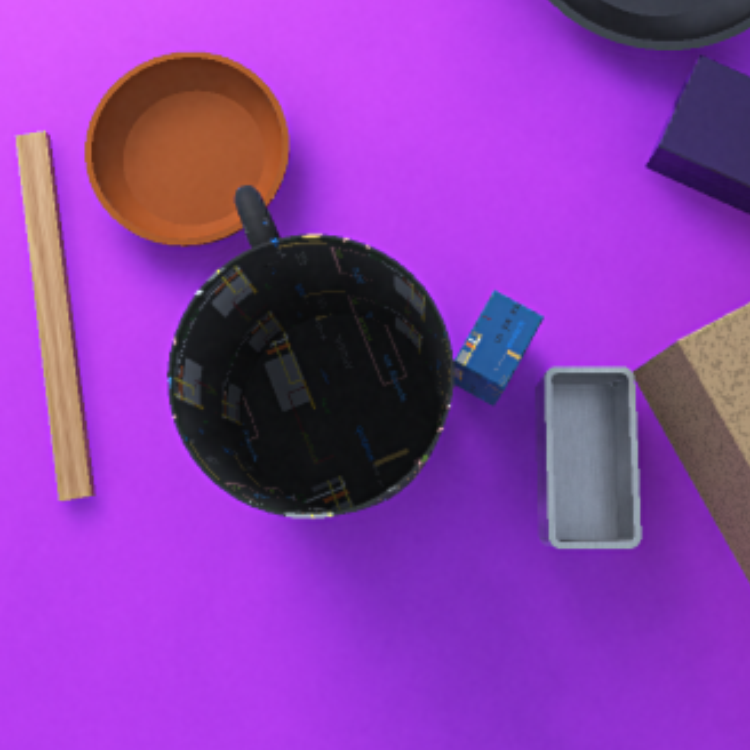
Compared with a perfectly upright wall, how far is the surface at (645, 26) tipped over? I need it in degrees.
56°
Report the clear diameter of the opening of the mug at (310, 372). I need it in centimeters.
10 centimeters
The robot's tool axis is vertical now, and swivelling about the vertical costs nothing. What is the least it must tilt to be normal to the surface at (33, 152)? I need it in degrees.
0°
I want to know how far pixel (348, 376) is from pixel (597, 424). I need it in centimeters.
12 centimeters
